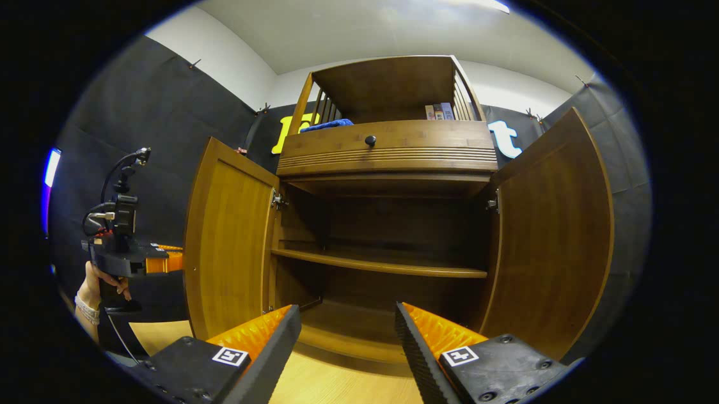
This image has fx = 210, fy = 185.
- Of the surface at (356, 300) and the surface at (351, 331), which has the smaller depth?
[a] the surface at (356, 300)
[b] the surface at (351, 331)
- b
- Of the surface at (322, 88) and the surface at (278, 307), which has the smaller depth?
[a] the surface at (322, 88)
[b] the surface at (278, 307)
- b
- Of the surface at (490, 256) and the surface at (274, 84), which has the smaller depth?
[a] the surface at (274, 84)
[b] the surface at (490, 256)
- b
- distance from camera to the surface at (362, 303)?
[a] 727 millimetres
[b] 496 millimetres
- a
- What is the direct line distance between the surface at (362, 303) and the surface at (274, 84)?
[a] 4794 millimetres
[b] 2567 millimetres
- b
